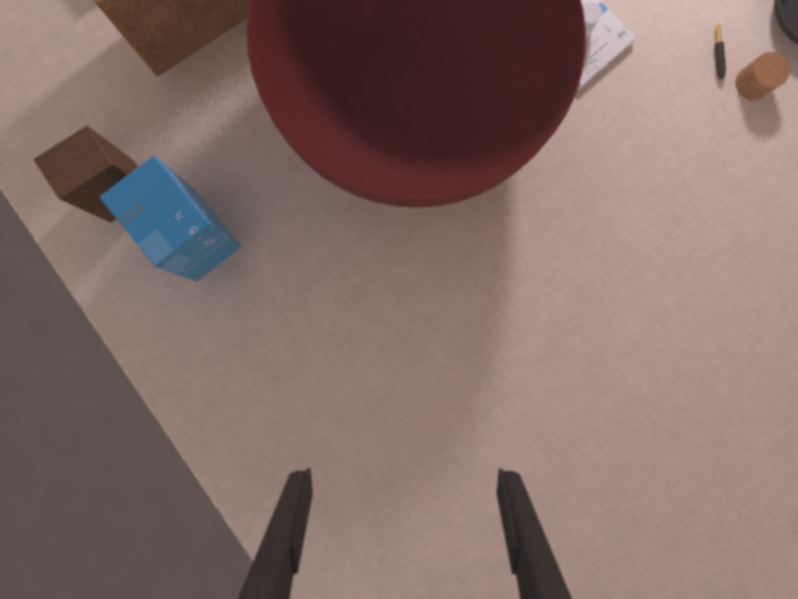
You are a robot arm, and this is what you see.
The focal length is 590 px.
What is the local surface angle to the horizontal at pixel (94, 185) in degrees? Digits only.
89
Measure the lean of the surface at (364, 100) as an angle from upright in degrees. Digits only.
90
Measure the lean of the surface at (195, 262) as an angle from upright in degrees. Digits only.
0
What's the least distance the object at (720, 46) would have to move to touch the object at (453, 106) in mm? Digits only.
178
